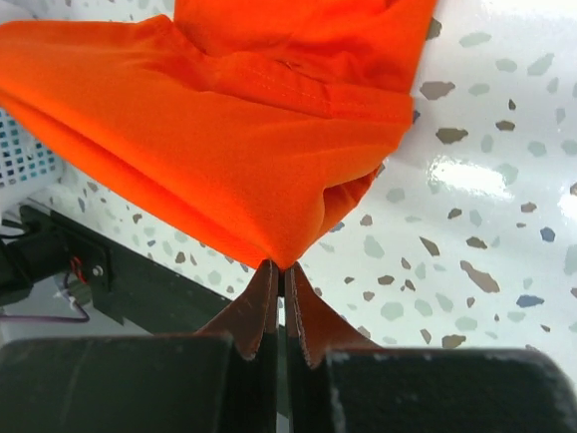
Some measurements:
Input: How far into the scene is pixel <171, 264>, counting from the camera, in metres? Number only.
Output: 0.451
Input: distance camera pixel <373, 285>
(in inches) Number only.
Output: 12.7
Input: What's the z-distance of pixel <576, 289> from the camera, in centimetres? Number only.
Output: 24.6
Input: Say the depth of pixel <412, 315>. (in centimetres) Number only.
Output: 31.3
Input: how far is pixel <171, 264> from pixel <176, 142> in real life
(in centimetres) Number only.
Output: 31.3
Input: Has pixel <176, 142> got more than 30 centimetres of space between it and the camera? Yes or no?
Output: No.
